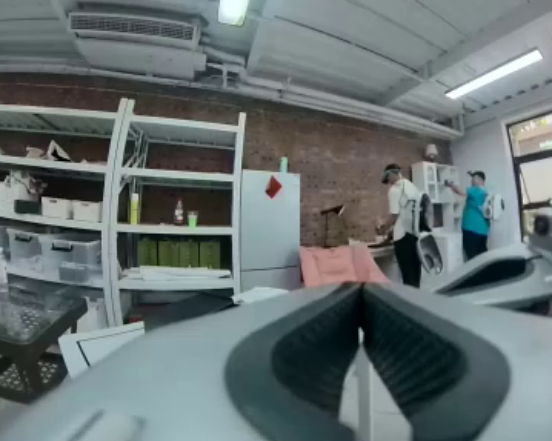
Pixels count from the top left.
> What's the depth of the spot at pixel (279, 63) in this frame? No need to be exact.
2.42 m.
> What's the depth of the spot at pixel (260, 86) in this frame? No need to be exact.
2.42 m.
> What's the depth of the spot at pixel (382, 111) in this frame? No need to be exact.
2.65 m.
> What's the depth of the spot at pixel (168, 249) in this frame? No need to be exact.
2.16 m.
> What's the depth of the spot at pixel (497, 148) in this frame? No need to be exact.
2.72 m.
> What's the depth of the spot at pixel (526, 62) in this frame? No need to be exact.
1.04 m.
